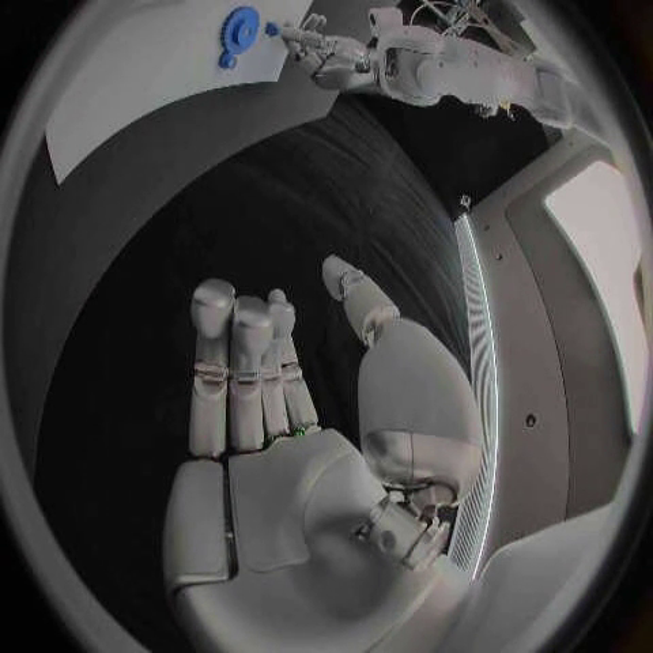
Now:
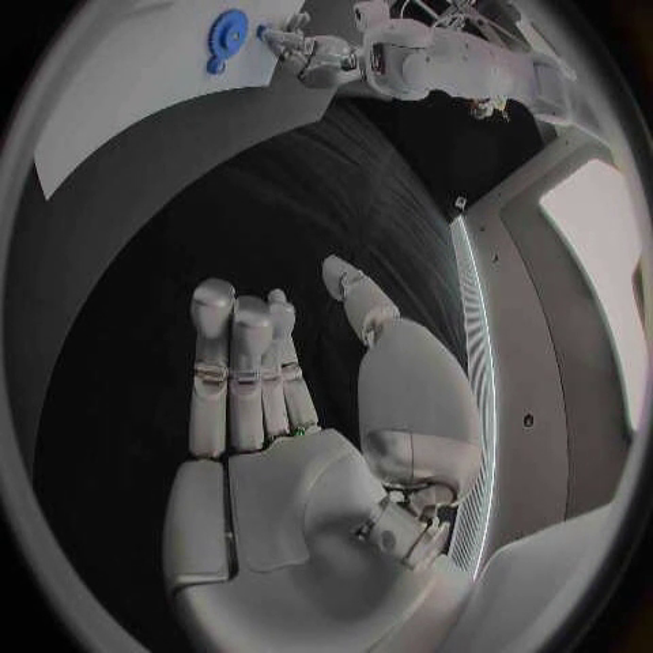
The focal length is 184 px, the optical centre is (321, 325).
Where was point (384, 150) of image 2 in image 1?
[388, 147]
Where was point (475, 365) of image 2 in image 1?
[478, 364]
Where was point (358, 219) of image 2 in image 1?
[363, 216]
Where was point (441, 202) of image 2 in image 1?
[446, 200]
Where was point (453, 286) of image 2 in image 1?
[457, 284]
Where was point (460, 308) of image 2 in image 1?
[464, 306]
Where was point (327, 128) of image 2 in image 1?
[332, 124]
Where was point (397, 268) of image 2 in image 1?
[401, 265]
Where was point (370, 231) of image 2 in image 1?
[375, 228]
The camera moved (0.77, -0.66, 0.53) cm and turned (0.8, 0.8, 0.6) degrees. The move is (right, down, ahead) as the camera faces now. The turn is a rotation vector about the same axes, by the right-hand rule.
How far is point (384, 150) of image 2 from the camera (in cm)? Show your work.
In image 1: (388, 147)
Lens distortion: too large to triangulate
Estimated depth ≈ 179.7 cm
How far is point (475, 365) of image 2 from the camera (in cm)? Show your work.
In image 1: (478, 364)
Lens distortion: too large to triangulate
Estimated depth ≈ 121.4 cm
